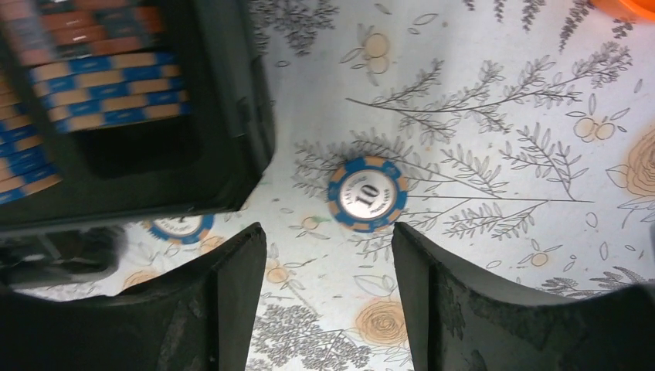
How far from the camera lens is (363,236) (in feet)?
0.61

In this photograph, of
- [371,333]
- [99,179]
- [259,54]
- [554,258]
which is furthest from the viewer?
[371,333]

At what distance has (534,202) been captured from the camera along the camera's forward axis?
0.17m

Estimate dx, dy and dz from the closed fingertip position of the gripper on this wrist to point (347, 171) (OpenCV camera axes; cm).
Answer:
(0.9, -2.7, 1.1)

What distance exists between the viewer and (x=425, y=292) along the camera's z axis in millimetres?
96

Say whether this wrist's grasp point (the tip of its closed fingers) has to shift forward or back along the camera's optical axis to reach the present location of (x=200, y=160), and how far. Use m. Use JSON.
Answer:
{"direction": "back", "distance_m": 0.039}

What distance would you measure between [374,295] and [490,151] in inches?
4.18

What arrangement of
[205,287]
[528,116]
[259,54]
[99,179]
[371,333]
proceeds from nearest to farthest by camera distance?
[205,287] → [99,179] → [259,54] → [528,116] → [371,333]

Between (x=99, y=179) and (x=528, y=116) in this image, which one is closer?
(x=99, y=179)

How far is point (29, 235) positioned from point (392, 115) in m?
0.15

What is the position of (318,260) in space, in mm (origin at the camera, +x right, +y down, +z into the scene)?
(-7, 41, 192)

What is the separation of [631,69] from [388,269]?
5.80 inches

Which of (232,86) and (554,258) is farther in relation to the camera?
(554,258)

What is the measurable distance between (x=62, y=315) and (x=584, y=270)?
0.780 feet

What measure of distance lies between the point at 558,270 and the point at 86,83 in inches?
9.23

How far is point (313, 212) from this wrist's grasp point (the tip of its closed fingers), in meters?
0.03

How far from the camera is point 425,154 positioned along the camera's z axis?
0.16 metres

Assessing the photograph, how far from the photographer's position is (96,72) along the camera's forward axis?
8.4 cm

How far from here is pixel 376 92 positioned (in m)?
0.15

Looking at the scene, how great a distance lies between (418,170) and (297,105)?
0.07 meters

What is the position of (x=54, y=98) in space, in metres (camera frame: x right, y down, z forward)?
(-0.073, -0.024, 0.087)

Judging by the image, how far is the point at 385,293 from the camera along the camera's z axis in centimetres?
20.3

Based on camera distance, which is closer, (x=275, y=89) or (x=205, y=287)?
(x=205, y=287)

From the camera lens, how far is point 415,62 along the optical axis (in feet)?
0.47

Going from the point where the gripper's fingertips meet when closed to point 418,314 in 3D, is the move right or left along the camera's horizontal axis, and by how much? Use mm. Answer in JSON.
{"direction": "right", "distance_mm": 29}

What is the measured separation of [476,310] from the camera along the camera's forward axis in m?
0.06

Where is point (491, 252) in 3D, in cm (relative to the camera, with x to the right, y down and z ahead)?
(9.1, 3.6, 18.8)
